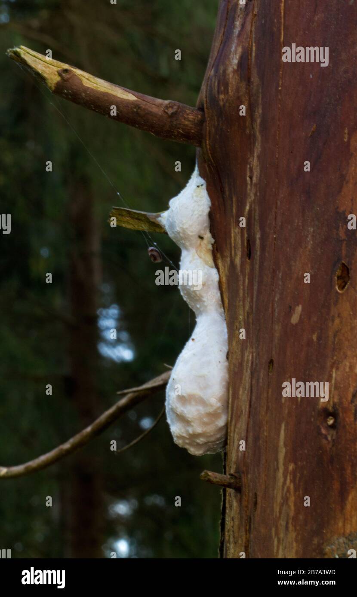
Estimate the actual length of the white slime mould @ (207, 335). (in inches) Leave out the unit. 5.5
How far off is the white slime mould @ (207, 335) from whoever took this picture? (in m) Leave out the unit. 0.482
